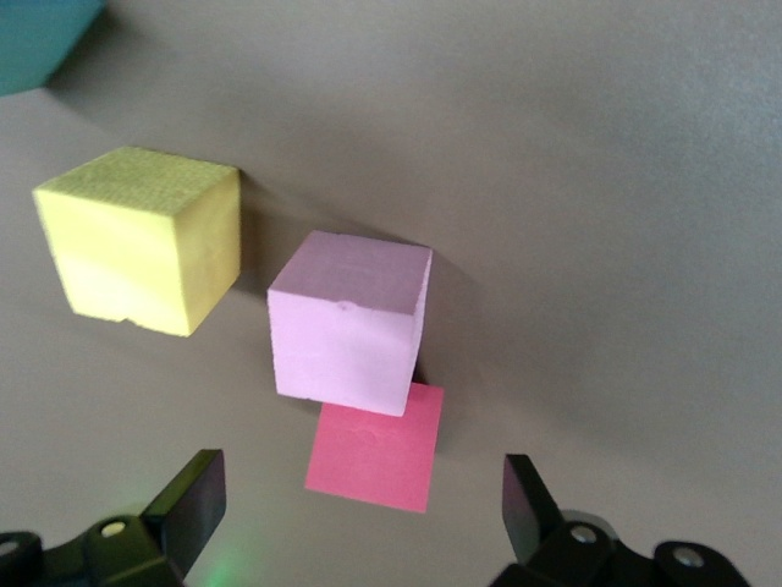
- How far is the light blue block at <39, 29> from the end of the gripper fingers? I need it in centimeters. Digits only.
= 21.1
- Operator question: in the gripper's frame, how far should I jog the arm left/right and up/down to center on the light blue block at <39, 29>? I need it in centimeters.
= left by 12.8, up by 16.4
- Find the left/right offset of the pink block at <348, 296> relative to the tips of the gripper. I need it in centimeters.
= left by 0.9
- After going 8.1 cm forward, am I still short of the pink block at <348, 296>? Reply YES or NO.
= NO
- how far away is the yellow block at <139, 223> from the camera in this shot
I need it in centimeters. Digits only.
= 18.8
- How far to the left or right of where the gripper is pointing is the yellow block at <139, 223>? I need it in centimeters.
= left by 9.1
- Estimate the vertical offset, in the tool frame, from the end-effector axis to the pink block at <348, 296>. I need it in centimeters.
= up by 6.0
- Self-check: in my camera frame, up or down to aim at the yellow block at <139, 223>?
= up
